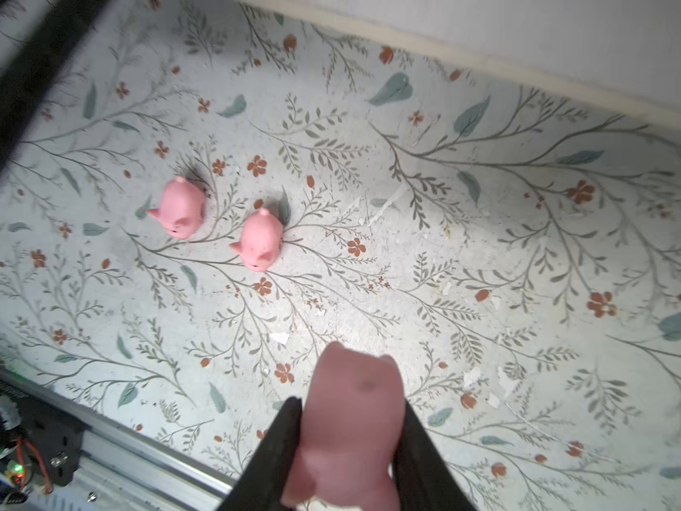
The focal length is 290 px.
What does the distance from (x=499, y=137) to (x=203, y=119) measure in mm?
238

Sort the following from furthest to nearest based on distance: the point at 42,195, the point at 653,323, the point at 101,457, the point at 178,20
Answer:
the point at 101,457 → the point at 42,195 → the point at 178,20 → the point at 653,323

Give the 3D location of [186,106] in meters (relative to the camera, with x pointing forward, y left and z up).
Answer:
(0.248, 0.132, 0.121)

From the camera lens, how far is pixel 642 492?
0.677 feet

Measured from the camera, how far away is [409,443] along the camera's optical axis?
7.2cm

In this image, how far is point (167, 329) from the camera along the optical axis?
0.909 ft

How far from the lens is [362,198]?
8.90 inches

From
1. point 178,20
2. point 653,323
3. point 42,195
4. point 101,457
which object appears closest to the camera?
point 653,323

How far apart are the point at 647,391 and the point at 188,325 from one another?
14.47 inches

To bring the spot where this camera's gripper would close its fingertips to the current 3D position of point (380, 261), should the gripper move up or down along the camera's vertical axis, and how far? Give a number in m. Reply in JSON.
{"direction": "up", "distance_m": 0.044}

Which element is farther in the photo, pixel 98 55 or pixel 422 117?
pixel 98 55

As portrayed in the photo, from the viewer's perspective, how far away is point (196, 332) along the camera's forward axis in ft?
0.889

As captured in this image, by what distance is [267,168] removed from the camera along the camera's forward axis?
24.0cm

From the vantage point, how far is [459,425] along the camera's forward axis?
0.229m

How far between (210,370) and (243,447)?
0.075 m

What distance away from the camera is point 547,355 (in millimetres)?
210

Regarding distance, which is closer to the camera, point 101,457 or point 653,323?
point 653,323

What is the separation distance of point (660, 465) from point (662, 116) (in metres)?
0.226

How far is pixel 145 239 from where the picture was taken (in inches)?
10.69

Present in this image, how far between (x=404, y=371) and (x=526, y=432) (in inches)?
3.93

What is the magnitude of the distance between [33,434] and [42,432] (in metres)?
0.014

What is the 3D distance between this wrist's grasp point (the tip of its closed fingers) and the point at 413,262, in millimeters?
146

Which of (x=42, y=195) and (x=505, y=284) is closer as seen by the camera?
(x=505, y=284)

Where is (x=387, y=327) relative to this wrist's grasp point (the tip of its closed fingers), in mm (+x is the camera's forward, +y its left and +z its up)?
(138, -37, -6)

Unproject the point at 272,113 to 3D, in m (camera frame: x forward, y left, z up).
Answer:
(0.234, 0.055, 0.109)

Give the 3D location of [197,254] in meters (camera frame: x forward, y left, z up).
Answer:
(0.262, 0.129, 0.001)

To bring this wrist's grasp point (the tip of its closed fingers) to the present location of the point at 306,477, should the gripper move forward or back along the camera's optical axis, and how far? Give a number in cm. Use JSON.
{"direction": "back", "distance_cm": 2.0}
